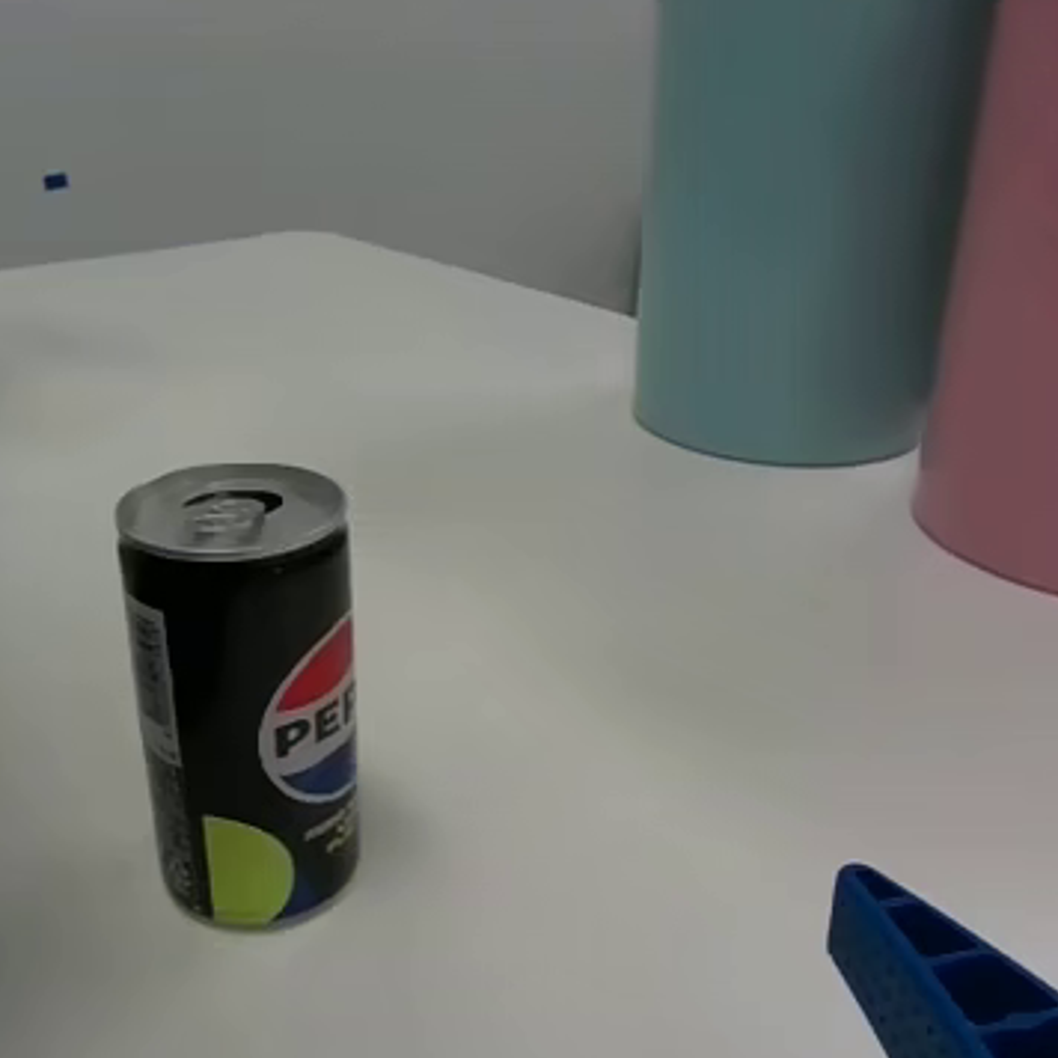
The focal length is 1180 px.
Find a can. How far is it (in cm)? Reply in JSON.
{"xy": [239, 610], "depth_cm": 24.5}
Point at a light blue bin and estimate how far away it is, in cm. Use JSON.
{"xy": [806, 161], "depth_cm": 49.9}
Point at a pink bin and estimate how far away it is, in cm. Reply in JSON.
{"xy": [1020, 444], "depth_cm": 43.3}
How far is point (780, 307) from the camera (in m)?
0.530
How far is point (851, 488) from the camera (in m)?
0.537
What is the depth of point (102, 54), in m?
1.436
